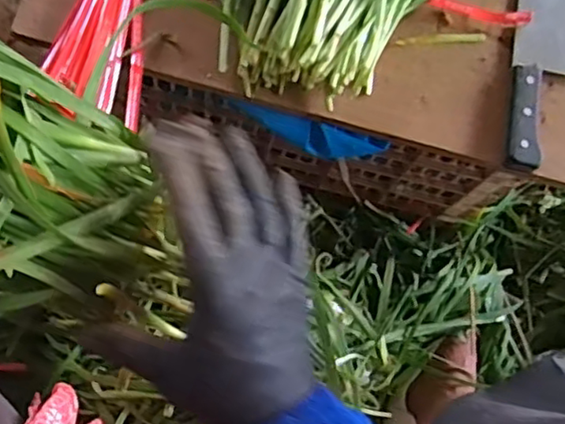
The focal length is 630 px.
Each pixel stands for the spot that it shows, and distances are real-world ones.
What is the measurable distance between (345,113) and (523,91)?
156 millimetres

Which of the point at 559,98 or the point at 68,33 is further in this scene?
the point at 559,98

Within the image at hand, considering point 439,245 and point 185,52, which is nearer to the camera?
point 185,52

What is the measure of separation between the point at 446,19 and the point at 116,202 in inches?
16.37

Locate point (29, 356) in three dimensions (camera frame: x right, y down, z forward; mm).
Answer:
(-296, 168, 690)

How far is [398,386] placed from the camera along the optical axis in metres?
0.76

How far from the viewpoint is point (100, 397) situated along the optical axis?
1.899 ft

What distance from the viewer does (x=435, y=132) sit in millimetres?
598

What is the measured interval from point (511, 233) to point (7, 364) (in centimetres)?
65.5

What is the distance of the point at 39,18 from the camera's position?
23.00 inches

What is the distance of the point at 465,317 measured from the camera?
29.81 inches

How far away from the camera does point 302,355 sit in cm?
32.5

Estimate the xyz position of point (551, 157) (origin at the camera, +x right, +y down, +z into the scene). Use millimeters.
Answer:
(238, -46, 614)

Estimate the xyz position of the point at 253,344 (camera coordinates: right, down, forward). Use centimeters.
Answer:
(-1.4, 6.6, 30.6)

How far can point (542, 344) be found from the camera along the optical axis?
0.81 metres

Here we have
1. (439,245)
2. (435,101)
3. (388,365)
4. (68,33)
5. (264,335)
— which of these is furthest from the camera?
(439,245)

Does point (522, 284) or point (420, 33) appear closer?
point (420, 33)

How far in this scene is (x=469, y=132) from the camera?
1.957 feet

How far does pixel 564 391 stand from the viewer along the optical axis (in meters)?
0.62

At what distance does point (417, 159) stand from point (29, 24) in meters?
0.40

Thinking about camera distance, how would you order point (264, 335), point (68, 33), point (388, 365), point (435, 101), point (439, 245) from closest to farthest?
point (264, 335) < point (68, 33) < point (435, 101) < point (388, 365) < point (439, 245)

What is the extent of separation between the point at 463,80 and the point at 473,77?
0.43 inches

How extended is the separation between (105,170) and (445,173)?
1.476 feet
